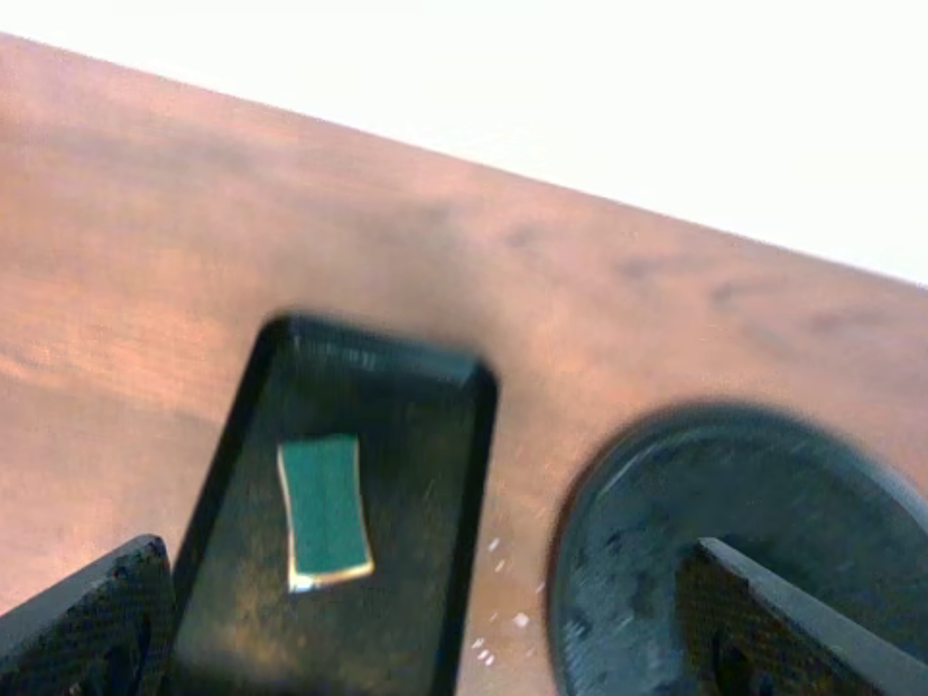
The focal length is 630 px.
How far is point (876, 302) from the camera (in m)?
0.633
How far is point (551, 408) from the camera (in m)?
0.518
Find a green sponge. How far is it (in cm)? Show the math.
Position in the image: (319, 476)
Edge pixels: (313, 442), (331, 582)
Span in pixels = √((331 - 313)² + (582 - 442)²) = 141 px
Actual span ≈ 9.4 cm
Depth = focal length × actual span / span in pixels = 630 × 9.4 / 141 = 42.0 cm
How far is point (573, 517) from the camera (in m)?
0.468
